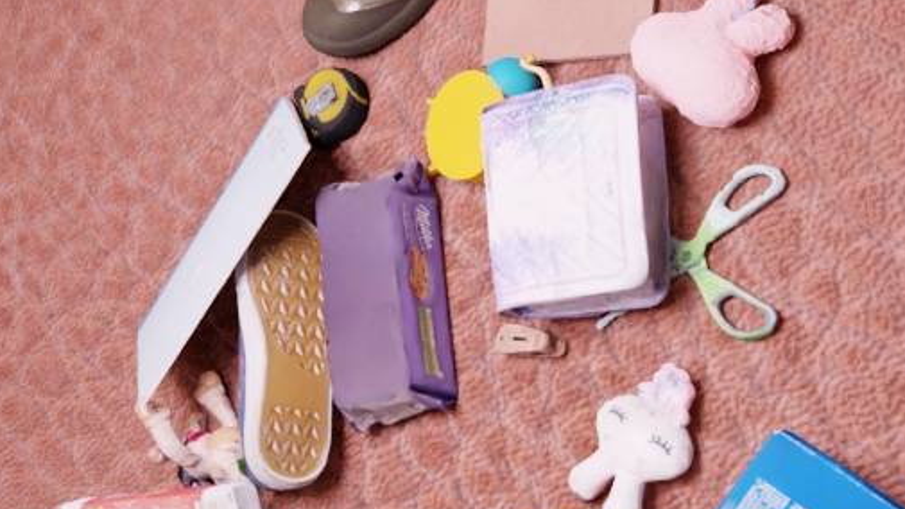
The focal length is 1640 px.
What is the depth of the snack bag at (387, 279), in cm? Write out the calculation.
Endpoints: (374, 178), (401, 422)
Real size ≈ 19.1 cm
Apparent size = sqrt((401 - 374)^2 + (422 - 178)^2) = 245 px
Depth = focal length * real size / apparent size = 1640 * 19.1 / 245 = 127.9 cm
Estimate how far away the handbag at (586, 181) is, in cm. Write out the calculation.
Endpoints: (574, 82), (574, 317)
Real size ≈ 16.6 cm
Apparent size = 317 - 82 = 235 px
Depth = focal length * real size / apparent size = 1640 * 16.6 / 235 = 115.8 cm
